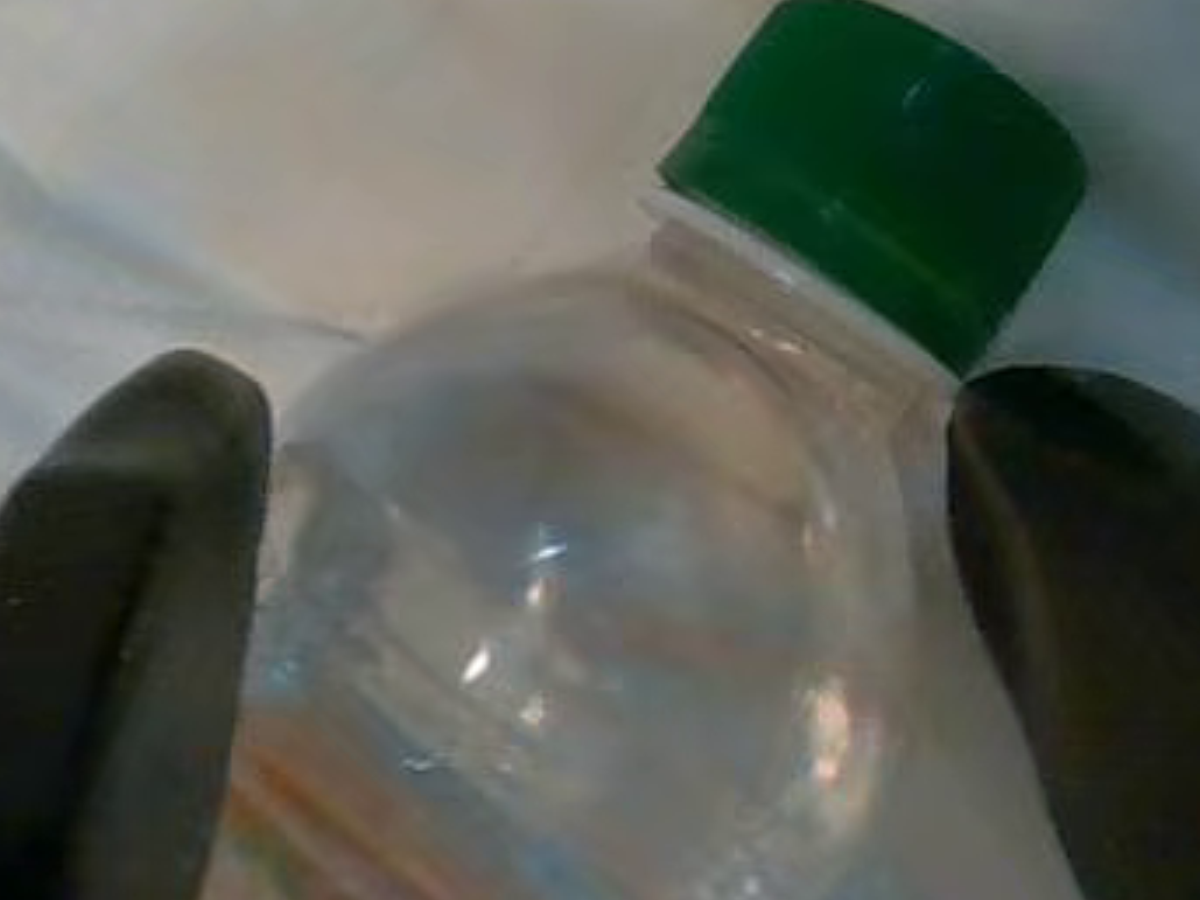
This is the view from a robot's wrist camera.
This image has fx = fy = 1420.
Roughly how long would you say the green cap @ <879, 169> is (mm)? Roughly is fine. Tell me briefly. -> The object referred to as the green cap @ <879, 169> is roughly 26 millimetres long.
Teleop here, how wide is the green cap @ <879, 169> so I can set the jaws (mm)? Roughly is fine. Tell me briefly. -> The span of the green cap @ <879, 169> from edge to edge is 18 millimetres.
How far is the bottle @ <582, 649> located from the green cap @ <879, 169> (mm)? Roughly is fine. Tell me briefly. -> From the bottle @ <582, 649> to the green cap @ <879, 169> it is 40 millimetres.
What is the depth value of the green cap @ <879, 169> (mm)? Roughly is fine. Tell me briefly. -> The distance from the camera to the green cap @ <879, 169> is 93 millimetres.
